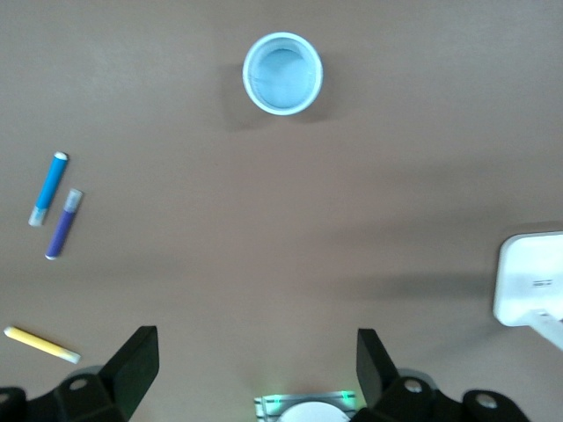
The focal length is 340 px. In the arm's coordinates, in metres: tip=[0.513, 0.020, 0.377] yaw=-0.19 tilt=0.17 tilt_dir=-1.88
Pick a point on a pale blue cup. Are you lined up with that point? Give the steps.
Pale blue cup: pixel (281, 74)
Where the gripper would land: (279, 181)
Error right in the picture ≈ 0.006 m
Error up in the picture ≈ 0.156 m
Picture right, in the arm's axes = (cos(yaw), sin(yaw)) = (cos(-0.19), sin(-0.19)) = (0.982, -0.189)
Picture up, in the arm's axes = (-sin(yaw), cos(yaw)) = (0.189, 0.982)
Move = error right × picture right + error up × picture up = 0.006 × (0.982, -0.189) + 0.156 × (0.189, 0.982) = (0.035, 0.152) m
New position = tip + move = (0.513, 0.020) + (0.035, 0.152) = (0.548, 0.172) m
Distance to move = √(0.035² + 0.152²) = 0.156 m
Lined up (within 0.02 m)? 0.156 ≥ 0.02, so no
